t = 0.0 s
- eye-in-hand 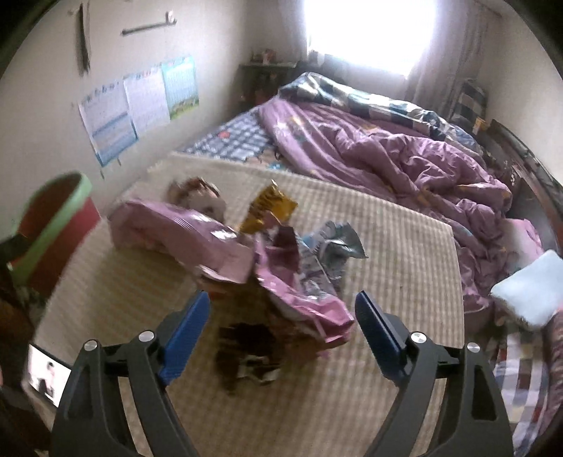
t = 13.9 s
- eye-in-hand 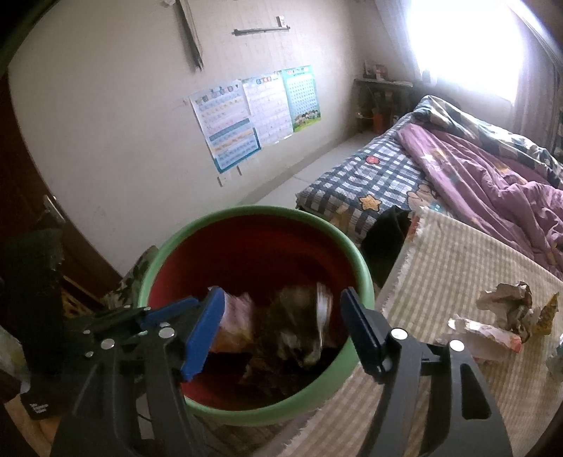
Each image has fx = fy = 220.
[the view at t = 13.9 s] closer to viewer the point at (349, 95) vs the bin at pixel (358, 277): the bin at pixel (358, 277)
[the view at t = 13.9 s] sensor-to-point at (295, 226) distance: 0.255 m
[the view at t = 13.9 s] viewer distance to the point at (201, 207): 1.428 m
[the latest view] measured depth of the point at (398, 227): 0.590 m
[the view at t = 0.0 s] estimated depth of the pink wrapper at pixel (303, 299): 0.130 m
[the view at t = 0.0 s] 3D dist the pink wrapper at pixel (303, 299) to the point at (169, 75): 2.062 m
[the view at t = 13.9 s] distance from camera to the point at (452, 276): 0.202 m
